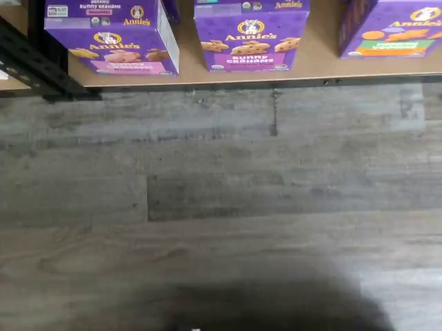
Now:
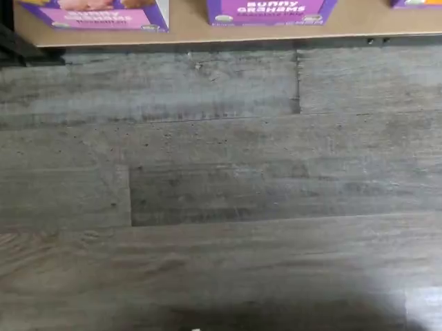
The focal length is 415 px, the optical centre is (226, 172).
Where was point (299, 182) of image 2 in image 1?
[276, 188]
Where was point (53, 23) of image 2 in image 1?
[97, 70]
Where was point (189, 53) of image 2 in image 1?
[194, 91]
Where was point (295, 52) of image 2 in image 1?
[273, 90]
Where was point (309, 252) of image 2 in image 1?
[284, 242]
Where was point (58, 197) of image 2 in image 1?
[93, 199]
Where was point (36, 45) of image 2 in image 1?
[84, 85]
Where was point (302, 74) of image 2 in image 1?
[278, 107]
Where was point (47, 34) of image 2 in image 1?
[92, 77]
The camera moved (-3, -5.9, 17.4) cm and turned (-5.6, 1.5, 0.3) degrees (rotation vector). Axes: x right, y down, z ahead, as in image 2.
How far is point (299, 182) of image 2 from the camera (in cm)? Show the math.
Same point in image 1: (276, 188)
Lens distortion: small
Corrected for the turn = (276, 188) rotated by (5.6, -1.5, -0.3) degrees = (265, 147)
Parallax in y = 147 - 182 = -35 px
Pixels from centre = 147 - 172 = -25 px
Depth = (focal length * move down - pixels from centre * move ahead) / parallax = (415 * (-5.9) - (-25) * 17.4) / (-35) = (-2448.5 - (-435)) / (-35) = -2013.5 / (-35) = 57.5 cm
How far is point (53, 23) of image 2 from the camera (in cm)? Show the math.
Same point in image 1: (97, 70)
Lens distortion: small
Corrected for the turn = (97, 70) rotated by (5.6, -1.5, -0.3) degrees = (80, 25)
Parallax in x = 80 - 53 = 27 px
Pixels from centre = 80 - 226 = -146 px
Depth = (focal length * move right - pixels from centre * move ahead) / parallax = (415 * (-3) - (-146) * 17.4) / 27 = (-1245 - (-2540.4)) / 27 = 1295.4 / 27 = 48.0 cm
